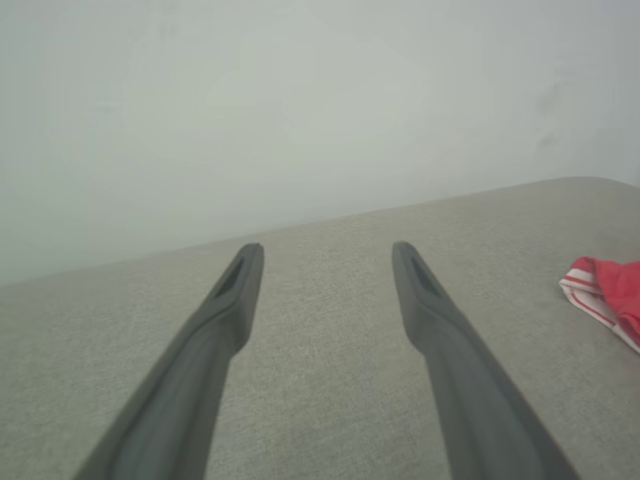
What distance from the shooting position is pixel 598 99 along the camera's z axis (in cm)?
69.4

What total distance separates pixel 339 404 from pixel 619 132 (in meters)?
1.009

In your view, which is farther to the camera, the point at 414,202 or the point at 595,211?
the point at 414,202

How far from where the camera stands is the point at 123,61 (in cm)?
44.4

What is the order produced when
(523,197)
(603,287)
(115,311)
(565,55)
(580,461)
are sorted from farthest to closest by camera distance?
(565,55)
(523,197)
(115,311)
(603,287)
(580,461)

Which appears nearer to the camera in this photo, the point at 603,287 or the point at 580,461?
the point at 580,461

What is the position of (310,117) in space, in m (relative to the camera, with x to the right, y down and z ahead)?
(-0.016, -0.206, 0.543)

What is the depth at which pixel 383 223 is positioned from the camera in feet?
1.389

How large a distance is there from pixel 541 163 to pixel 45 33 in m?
0.938

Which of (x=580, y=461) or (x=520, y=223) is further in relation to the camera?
(x=520, y=223)

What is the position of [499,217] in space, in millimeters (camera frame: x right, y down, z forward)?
(236, -31, 414)

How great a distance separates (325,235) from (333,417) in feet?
0.775

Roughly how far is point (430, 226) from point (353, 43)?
0.328 metres

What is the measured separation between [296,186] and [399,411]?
1.475 feet

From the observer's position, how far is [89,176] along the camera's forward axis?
19.65 inches

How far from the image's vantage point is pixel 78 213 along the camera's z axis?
0.518m

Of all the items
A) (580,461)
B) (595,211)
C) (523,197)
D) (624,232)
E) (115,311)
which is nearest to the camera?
(580,461)

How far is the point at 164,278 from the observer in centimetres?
36.0

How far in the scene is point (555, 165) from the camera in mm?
747

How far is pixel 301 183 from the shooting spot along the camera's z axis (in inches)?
23.33

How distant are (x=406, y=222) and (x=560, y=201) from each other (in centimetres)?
24.0

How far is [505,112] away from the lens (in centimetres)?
64.1

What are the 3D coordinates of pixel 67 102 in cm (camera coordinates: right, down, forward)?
(-34.8, -19.0, 45.0)
